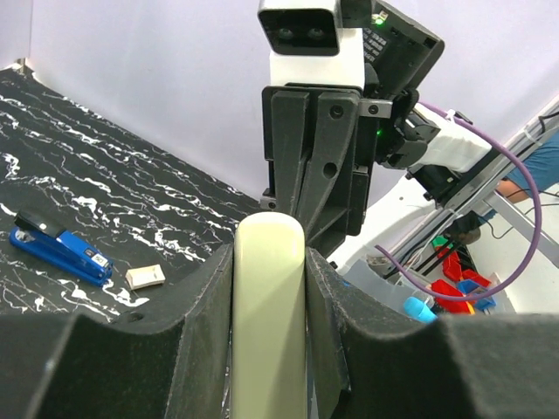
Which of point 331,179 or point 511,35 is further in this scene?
point 511,35

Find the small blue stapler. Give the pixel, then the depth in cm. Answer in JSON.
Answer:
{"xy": [59, 248], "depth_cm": 48.8}

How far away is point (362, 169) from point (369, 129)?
0.03 metres

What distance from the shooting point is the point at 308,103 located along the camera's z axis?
8.00 inches

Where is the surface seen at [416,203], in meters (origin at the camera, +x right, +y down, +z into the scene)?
(0.222, -0.013, 0.529)

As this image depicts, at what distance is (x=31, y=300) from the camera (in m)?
0.45

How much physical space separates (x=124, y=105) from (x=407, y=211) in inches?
26.99

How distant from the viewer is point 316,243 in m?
0.22

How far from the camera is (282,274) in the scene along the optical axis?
126mm

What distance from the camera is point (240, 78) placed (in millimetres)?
733

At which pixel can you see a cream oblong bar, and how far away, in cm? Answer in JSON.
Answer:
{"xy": [269, 314], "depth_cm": 12.4}

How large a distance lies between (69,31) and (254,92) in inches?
17.55

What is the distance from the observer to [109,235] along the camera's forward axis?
0.58 m

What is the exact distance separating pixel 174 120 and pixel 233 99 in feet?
0.52

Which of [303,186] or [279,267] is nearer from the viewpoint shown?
[279,267]

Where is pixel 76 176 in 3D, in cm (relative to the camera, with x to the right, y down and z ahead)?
(-37.1, -6.7, 63.9)

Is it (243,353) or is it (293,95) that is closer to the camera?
(243,353)

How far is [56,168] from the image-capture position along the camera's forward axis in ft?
2.07

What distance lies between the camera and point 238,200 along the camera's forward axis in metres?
0.83
